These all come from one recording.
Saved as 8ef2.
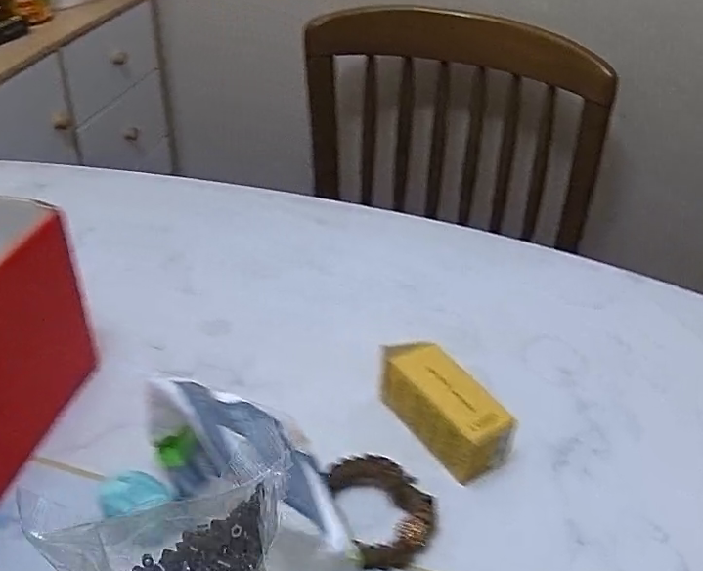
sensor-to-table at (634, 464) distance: 37.6cm
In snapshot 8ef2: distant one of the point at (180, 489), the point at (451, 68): the point at (451, 68)
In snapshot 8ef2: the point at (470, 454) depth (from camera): 34.5cm
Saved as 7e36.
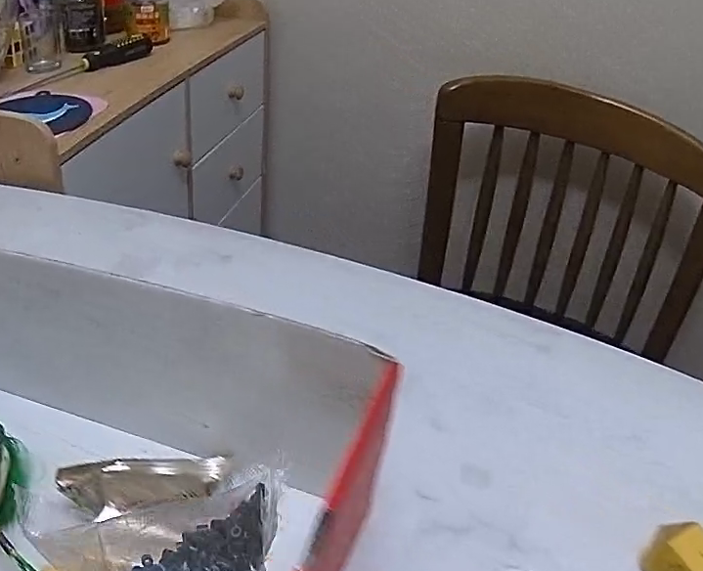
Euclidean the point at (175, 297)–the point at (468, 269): 85.1cm
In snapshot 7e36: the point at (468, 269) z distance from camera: 115.5cm
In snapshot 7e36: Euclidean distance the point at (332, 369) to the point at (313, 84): 93.0cm
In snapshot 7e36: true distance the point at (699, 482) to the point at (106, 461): 37.5cm
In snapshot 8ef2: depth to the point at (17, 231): 36.7cm
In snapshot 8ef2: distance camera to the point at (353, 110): 112.3cm
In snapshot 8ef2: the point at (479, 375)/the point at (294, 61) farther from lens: the point at (294, 61)
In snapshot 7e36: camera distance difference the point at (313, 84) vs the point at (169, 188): 27.5cm
